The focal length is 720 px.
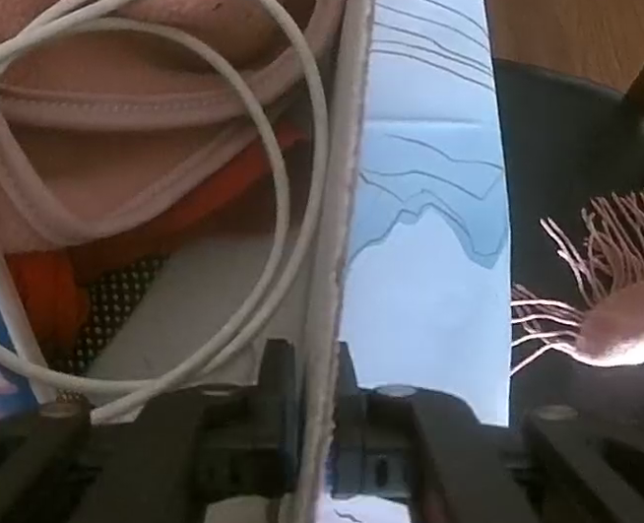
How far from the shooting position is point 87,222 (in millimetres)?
173

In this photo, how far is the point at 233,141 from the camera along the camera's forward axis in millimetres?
196

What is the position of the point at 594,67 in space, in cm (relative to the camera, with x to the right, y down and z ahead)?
(47.4, -32.8, 118.7)

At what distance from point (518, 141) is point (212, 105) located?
1.703ft

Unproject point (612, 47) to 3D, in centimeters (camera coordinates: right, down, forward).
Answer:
(52.2, -37.2, 120.7)

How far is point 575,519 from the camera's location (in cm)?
7.2

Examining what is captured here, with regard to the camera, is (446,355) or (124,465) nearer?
(124,465)

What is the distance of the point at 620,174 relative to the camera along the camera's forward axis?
25.25 inches

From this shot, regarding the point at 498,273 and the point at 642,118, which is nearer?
the point at 498,273

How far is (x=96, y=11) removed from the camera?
15.9 centimetres

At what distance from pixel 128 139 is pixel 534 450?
0.13 m

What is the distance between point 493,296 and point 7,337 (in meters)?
0.15

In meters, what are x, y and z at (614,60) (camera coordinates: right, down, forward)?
(0.520, -0.345, 1.198)

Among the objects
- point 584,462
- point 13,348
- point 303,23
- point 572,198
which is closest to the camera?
point 584,462

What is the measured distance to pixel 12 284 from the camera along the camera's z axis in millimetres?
156

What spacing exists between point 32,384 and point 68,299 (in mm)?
42

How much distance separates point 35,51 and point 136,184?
44 mm

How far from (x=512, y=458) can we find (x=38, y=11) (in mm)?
144

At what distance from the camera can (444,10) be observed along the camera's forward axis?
10.81 inches

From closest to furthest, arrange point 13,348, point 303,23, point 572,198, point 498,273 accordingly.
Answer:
point 13,348, point 303,23, point 498,273, point 572,198

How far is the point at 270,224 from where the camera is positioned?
0.748ft

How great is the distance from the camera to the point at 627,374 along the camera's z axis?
1.806 feet

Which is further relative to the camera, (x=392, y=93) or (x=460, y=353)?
(x=392, y=93)
